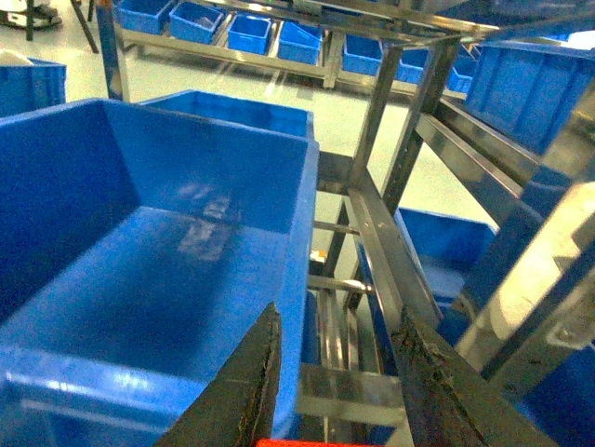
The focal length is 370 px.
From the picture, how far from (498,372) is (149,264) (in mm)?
435

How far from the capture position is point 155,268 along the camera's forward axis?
50.6 centimetres

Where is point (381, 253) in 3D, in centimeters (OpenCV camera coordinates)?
(13.3, 3.8, 65.8)

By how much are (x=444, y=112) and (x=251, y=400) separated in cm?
88.8

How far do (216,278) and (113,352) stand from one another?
161 millimetres

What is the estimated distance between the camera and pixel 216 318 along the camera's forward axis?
44.3 centimetres

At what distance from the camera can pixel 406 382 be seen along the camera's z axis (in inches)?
3.50

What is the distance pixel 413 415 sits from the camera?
0.282 ft

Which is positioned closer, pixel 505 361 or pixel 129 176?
pixel 505 361

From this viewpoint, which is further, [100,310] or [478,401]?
[100,310]

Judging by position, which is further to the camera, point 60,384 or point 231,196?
point 231,196

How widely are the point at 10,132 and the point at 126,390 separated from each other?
39.4 centimetres

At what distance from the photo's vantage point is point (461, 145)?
2.142ft

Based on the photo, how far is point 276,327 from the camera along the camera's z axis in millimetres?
90

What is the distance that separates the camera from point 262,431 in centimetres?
8.1

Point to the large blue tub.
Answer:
(140, 186)

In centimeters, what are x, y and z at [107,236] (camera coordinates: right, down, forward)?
(-29.4, 0.5, 54.9)

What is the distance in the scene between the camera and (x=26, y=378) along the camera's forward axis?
15.4cm
